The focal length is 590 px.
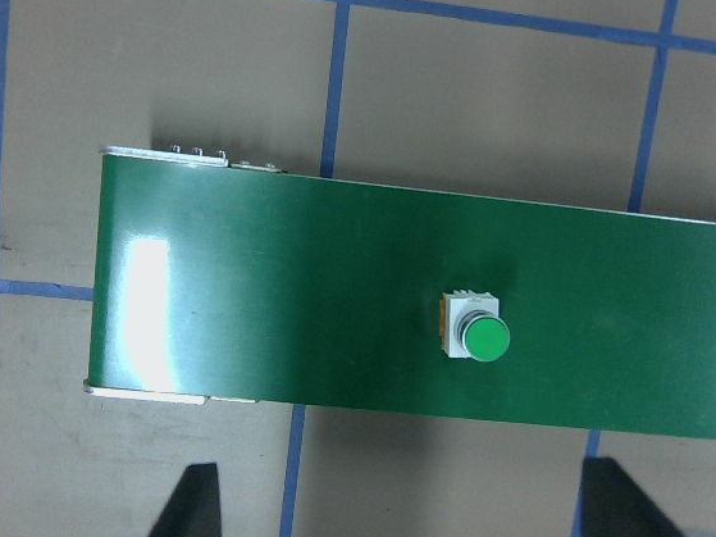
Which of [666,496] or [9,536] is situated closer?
[9,536]

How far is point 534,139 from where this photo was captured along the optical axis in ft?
1.484

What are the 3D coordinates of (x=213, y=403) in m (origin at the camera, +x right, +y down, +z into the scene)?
(-0.113, 0.105, 0.465)

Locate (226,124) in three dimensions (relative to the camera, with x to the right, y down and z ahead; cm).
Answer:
(-9.8, -10.6, 43.6)

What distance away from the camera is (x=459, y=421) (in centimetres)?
47.9

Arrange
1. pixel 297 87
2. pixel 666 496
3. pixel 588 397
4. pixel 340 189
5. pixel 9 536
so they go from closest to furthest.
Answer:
pixel 340 189 → pixel 588 397 → pixel 297 87 → pixel 9 536 → pixel 666 496

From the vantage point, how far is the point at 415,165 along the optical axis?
449mm

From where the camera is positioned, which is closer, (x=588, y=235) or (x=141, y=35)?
(x=588, y=235)

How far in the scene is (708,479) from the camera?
19.69 inches

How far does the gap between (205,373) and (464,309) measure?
173 millimetres

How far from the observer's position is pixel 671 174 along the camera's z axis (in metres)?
0.463

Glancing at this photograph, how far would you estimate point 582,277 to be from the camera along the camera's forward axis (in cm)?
39.7

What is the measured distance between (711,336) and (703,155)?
148 millimetres

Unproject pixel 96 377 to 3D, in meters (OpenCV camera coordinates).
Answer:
(-0.170, 0.071, 0.385)

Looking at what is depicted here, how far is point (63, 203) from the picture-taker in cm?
43.7

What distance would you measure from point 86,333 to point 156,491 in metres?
0.137

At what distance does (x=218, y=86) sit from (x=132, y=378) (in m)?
0.215

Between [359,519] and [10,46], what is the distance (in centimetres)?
44.6

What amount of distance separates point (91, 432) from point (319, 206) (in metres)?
0.260

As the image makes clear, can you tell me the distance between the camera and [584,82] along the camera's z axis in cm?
44.9

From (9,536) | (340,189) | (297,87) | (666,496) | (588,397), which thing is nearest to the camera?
(340,189)

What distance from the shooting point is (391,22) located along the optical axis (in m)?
0.433

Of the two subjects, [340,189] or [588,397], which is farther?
[588,397]
